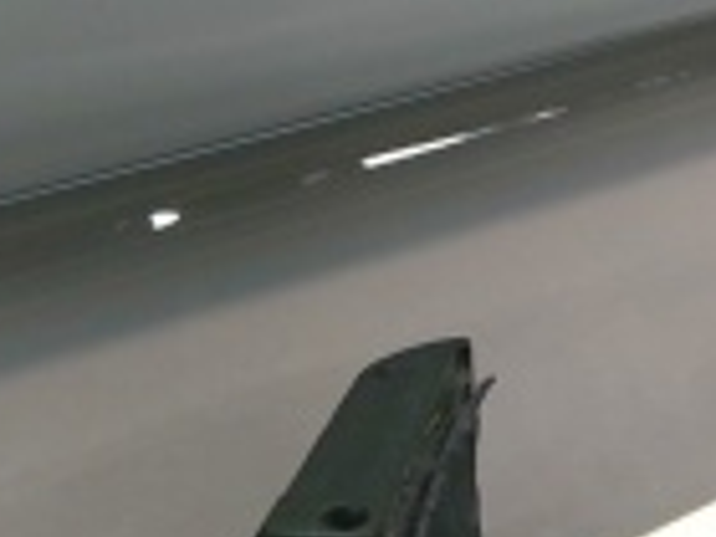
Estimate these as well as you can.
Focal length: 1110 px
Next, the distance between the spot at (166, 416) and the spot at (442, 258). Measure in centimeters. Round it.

roughly 4 cm

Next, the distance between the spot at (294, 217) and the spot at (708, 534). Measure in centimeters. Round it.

roughly 7 cm

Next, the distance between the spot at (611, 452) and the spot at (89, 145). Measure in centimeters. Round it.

roughly 7 cm

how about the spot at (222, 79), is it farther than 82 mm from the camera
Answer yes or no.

Yes.

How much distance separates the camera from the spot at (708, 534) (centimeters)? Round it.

12 cm, roughly.

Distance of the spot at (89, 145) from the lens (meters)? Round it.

Estimated at 0.15 m.

